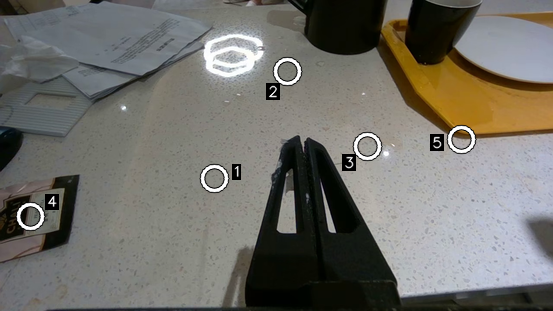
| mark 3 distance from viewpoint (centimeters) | 36 |
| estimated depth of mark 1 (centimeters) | 33 |
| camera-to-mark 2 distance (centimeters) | 46 |
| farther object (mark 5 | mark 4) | mark 5 |
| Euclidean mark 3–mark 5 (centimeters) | 13 |
